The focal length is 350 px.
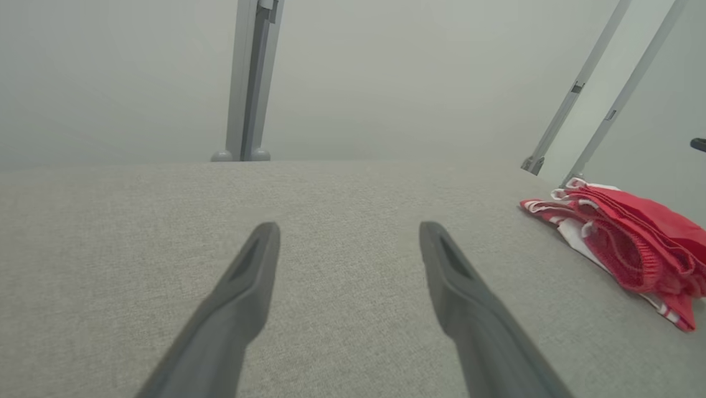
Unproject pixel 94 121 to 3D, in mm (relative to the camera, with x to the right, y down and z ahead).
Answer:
(-379, -113, 510)

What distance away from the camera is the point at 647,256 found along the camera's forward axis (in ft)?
1.008

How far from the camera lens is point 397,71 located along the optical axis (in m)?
0.759

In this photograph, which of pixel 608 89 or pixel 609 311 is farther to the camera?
pixel 608 89

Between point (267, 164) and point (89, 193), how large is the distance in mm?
167

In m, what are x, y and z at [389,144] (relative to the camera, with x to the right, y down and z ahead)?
(0.090, -0.133, 0.856)

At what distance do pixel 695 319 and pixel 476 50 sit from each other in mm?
699

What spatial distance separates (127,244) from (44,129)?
0.408m

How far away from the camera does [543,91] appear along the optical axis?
1.061 meters

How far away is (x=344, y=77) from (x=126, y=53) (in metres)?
0.372

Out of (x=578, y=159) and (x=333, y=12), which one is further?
(x=578, y=159)

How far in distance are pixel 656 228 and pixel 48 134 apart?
745mm

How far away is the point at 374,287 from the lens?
244 millimetres

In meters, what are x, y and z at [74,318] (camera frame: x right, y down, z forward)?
(-0.138, 0.059, 0.169)

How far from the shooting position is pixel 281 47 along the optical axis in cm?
61.3

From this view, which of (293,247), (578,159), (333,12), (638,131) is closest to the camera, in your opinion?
(293,247)

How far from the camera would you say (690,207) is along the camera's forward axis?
0.933 meters

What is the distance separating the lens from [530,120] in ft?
3.630

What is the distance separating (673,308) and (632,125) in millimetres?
978

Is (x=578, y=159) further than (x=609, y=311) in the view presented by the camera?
Yes

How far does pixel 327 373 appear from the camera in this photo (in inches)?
7.09

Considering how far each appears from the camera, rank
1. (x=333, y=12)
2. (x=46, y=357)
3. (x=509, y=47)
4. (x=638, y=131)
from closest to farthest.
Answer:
1. (x=46, y=357)
2. (x=333, y=12)
3. (x=509, y=47)
4. (x=638, y=131)

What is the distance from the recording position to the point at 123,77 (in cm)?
50.3
